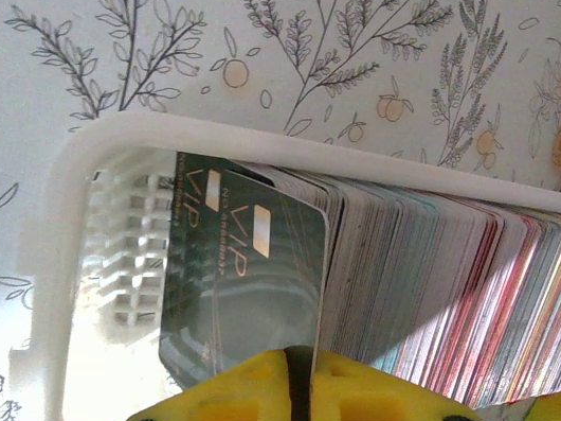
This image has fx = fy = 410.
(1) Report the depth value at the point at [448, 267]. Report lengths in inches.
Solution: 5.1 inches
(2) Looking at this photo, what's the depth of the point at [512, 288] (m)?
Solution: 0.150 meters
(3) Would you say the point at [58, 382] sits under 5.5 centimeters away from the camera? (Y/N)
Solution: N
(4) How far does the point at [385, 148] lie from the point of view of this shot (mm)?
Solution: 175 millimeters
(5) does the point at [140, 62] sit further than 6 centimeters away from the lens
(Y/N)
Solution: Y
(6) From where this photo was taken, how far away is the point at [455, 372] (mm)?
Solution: 153 millimeters
